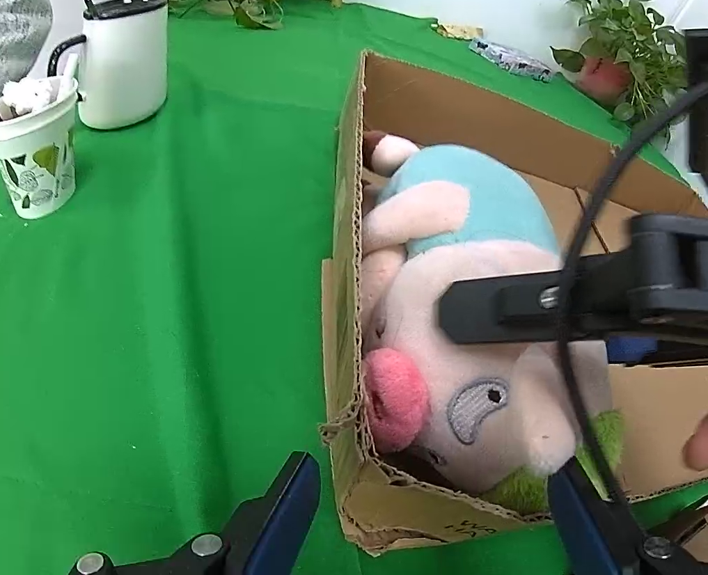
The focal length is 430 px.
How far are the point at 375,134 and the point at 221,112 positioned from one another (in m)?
0.216

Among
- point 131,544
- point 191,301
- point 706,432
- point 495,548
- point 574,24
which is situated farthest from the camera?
point 574,24

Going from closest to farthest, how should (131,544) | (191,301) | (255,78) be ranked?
1. (131,544)
2. (191,301)
3. (255,78)

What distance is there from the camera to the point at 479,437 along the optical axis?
0.124 meters

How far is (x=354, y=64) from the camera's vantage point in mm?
541

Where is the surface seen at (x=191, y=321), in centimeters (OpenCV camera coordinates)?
(-8.8, 1.5, 21.7)

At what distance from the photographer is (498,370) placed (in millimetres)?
126

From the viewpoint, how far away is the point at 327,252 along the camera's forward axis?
0.277 m

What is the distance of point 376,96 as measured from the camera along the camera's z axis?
0.365 meters

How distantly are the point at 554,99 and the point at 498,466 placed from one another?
0.863m

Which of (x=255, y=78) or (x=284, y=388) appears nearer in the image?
(x=284, y=388)

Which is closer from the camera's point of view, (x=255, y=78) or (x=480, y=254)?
(x=480, y=254)

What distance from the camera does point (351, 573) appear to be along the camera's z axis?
0.500 feet

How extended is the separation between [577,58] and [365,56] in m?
0.959

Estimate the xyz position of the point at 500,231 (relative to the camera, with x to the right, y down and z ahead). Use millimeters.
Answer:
(57, -23, 162)

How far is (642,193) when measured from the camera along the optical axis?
0.435 meters

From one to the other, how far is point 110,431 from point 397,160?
0.643ft

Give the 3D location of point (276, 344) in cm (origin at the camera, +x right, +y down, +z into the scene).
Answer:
(-4.1, 2.9, 22.3)

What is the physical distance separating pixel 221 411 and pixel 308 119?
30.0 centimetres

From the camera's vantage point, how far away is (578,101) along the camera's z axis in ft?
2.707

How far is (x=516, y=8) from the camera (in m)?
0.895

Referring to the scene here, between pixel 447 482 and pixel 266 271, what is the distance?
16.6cm

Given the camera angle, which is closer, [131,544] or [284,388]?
[131,544]
